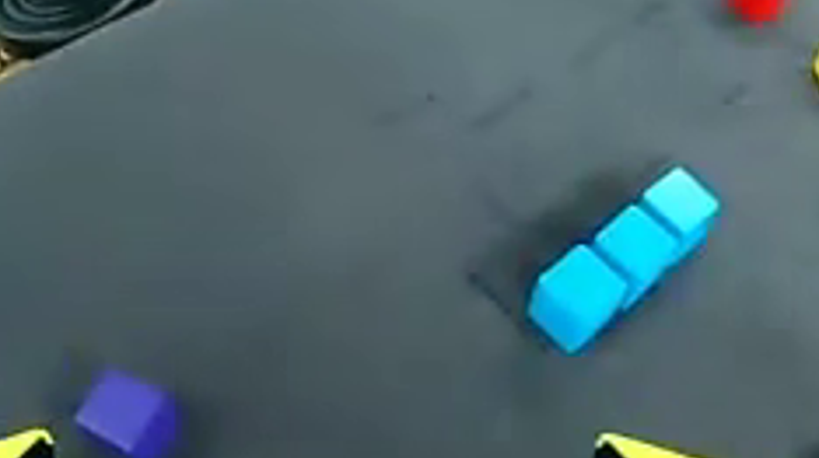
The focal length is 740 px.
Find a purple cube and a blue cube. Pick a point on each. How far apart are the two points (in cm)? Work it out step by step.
Purple cube: pixel (127, 414), depth ≈ 27.9 cm
Blue cube: pixel (579, 298), depth ≈ 29.5 cm
Difference in the image plane ≈ 19.2 cm
Depth difference = 29.5 − 27.9 = 1.6 cm
Straight-line distance = √(difference in the image plane² + depth difference²) = √(19.2² + 1.6²) = 19.3 cm
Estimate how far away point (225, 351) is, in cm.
32.4
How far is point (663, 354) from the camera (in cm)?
30.5
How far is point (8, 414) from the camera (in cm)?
30.8
